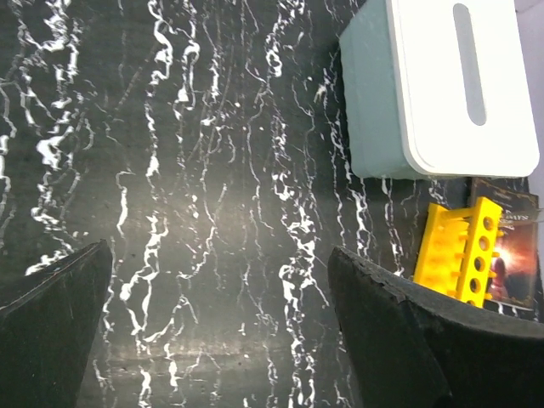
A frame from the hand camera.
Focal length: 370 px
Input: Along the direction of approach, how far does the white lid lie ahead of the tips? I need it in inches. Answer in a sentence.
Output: The forward offset of the white lid from the gripper's fingertips along the approach axis is 11.1 in.
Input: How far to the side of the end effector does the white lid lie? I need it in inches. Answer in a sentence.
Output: The left-right offset of the white lid with respect to the end effector is 12.1 in right.
